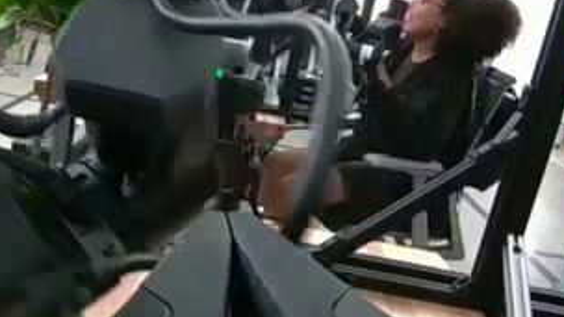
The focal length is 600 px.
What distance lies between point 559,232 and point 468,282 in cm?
320.9

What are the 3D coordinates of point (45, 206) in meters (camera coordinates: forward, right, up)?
(0.219, -0.090, -0.019)

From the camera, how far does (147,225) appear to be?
0.832 ft

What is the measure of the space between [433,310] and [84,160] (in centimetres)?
65.3

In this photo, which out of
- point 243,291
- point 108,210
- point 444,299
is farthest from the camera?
point 444,299

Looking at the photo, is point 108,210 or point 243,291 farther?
point 108,210

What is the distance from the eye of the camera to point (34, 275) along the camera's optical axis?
20.3cm

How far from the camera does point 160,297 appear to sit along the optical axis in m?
0.07

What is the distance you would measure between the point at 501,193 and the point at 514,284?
0.364ft

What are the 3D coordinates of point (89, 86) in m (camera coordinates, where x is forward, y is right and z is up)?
(0.209, -0.069, 0.026)

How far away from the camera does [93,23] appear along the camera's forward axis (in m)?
0.22

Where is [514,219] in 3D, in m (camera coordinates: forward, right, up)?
(0.807, 0.283, -0.075)

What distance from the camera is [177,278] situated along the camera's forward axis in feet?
0.25

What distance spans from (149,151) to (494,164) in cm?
64.0

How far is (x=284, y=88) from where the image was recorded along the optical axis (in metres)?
2.40

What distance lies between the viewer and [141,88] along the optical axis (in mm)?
212

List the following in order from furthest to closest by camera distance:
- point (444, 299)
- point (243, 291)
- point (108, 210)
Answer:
point (444, 299), point (108, 210), point (243, 291)

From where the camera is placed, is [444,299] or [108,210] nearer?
[108,210]

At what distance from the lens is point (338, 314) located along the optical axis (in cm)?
7.0

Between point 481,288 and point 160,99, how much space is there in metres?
0.71

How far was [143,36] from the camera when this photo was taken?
22.3 cm

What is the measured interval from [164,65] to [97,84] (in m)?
0.03
